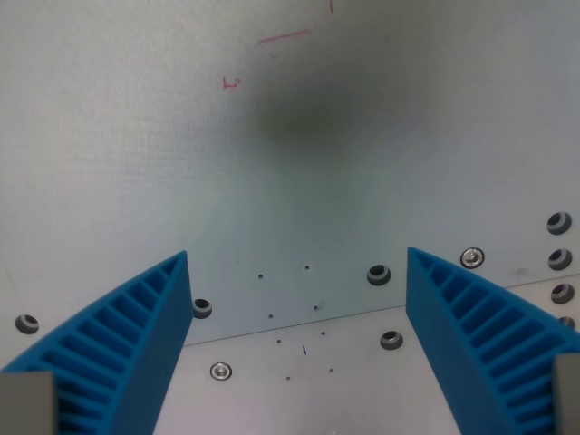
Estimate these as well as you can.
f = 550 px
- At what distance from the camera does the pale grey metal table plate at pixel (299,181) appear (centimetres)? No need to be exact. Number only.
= 32
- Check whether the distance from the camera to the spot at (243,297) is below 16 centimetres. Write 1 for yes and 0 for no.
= 0
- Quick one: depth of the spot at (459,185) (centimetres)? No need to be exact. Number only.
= 32
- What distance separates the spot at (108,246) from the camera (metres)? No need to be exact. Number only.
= 0.33
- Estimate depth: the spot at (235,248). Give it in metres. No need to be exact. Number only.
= 0.34
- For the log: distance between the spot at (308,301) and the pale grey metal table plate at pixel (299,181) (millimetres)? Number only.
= 82
